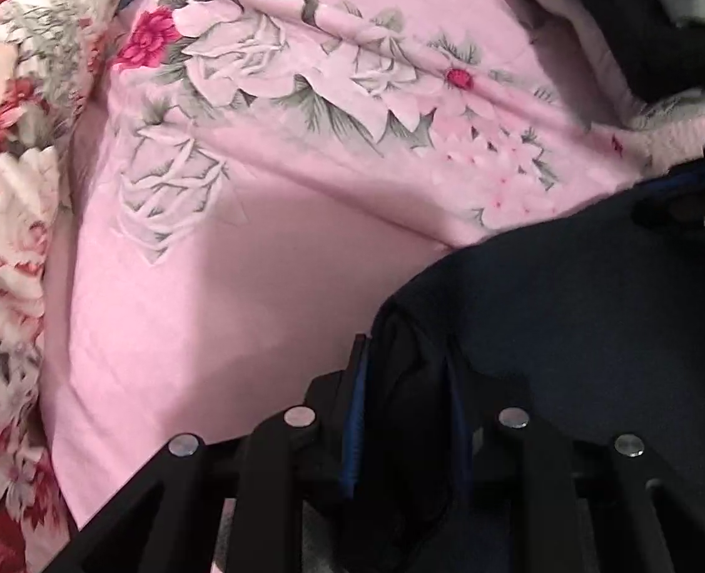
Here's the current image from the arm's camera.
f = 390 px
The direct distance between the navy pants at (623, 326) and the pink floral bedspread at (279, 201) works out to 15.5 centimetres.
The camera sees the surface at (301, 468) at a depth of 7.3 centimetres.
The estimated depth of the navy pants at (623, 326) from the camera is 13.2 centimetres.
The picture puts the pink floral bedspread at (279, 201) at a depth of 15.6 centimetres.
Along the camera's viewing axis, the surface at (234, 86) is 17.4 centimetres out.
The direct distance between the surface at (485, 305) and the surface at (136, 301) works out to 13.9 centimetres.
